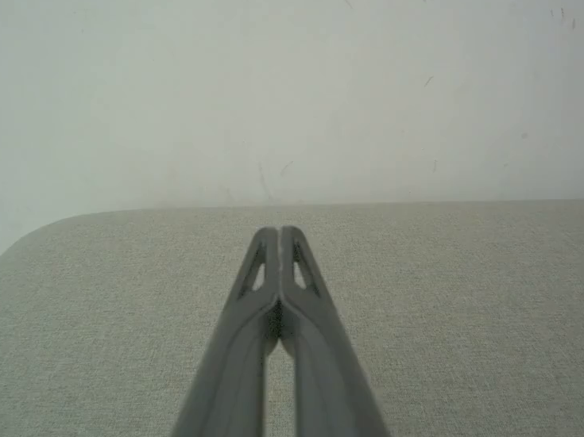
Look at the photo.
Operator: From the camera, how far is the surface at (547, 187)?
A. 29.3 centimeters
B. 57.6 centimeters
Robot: B. 57.6 centimeters
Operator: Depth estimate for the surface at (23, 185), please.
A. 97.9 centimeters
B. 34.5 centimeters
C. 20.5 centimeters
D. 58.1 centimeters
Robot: D. 58.1 centimeters
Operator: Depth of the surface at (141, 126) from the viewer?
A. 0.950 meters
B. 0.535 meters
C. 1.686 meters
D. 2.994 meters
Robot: B. 0.535 meters
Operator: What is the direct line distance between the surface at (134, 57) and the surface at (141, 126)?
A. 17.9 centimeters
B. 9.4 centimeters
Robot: B. 9.4 centimeters
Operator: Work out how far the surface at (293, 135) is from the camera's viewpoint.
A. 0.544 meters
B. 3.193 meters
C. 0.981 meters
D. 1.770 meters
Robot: A. 0.544 meters
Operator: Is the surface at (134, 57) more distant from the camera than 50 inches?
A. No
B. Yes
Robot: A. No
